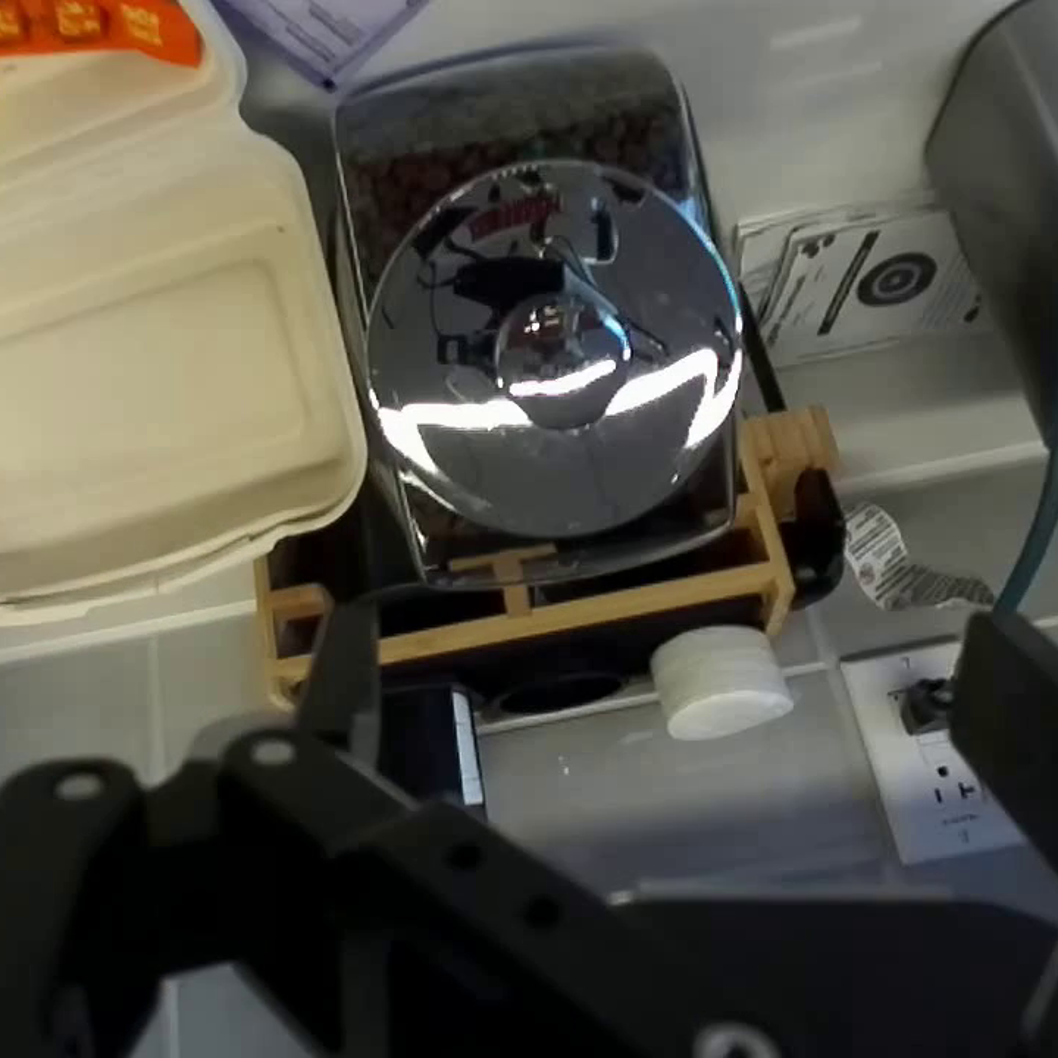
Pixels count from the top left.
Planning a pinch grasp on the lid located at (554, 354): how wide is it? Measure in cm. 12.6
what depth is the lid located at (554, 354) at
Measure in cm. 35.8
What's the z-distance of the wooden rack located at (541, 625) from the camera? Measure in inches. 20.0
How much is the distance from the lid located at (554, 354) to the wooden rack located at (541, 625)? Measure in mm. 183
